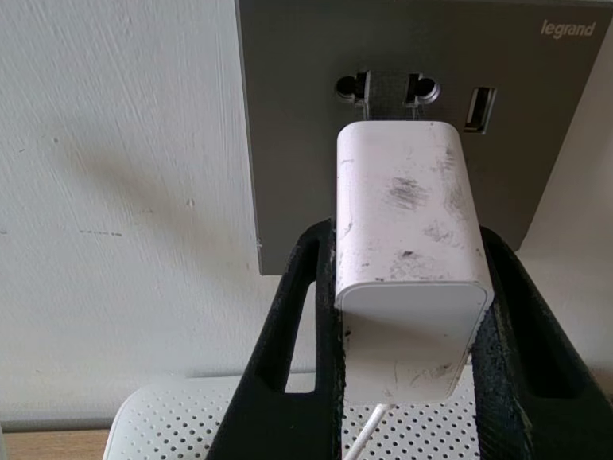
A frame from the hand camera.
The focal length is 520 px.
Question: Order the dark grey wall socket and the white adapter by distance to the camera: which is closest? Use a full sentence.
Answer: In the comparison between the dark grey wall socket and the white adapter, the closer to the camera is the white adapter.

Question: How wide does the white adapter measure? Use a full sentence.
Answer: Measured across, the white adapter comes to 2.9 cm.

Question: Tell me how long the white adapter is, end to end. Use a full sentence.
Answer: A ruler laid along the white adapter would read about 6.7 cm.

